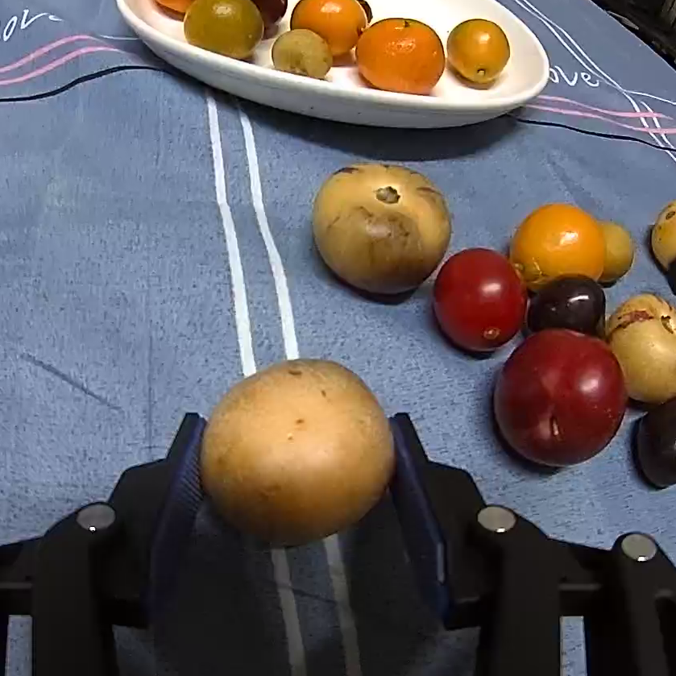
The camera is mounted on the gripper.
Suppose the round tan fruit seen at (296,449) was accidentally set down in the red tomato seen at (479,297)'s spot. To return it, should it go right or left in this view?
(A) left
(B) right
A
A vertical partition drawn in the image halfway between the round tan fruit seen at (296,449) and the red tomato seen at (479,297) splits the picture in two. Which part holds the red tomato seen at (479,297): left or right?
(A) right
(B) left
A
